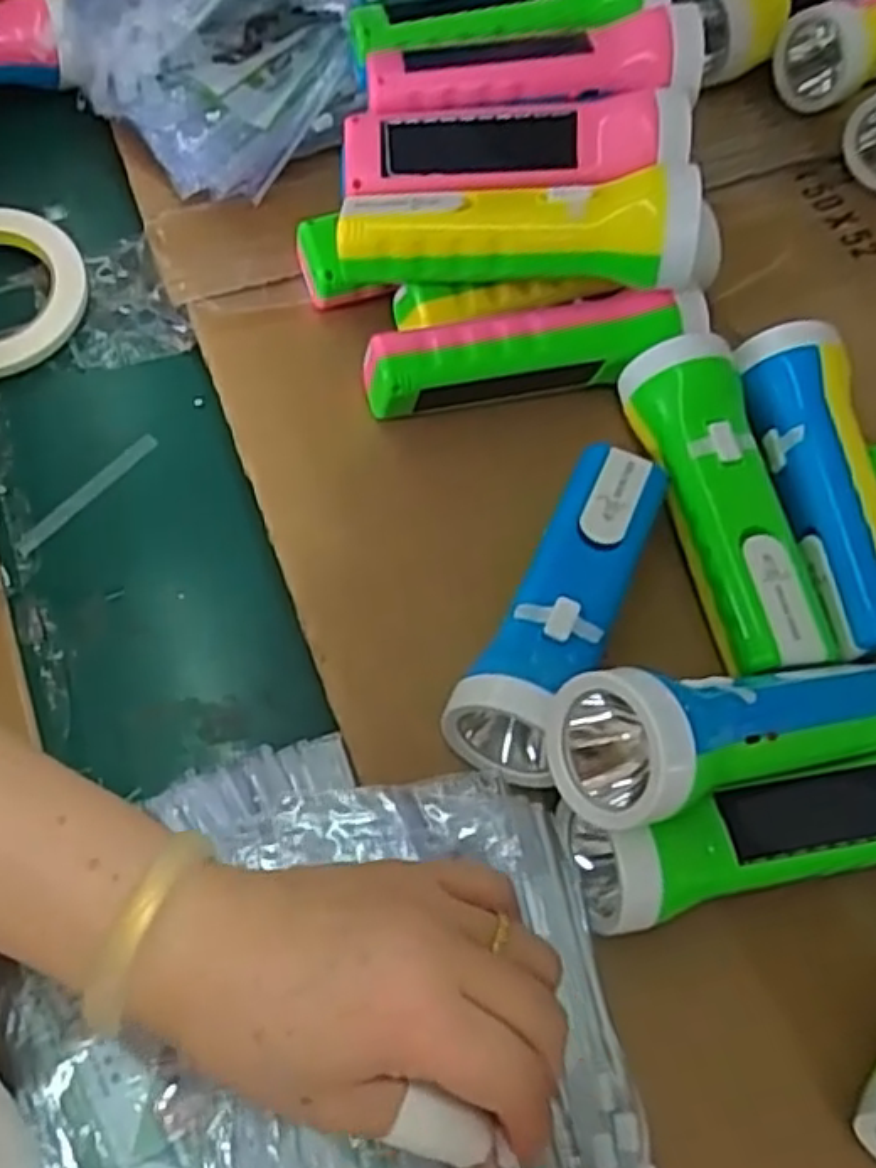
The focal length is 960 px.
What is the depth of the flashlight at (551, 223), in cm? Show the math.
Opposite edges: (335, 242), (716, 228)
Physical span ≈ 17.9 cm
Span in the image = √((716 - 335)² + (242 - 228)²) = 381 px
Depth = focal length · physical span / span in the image = 960 · 17.9 / 381 = 45.1 cm
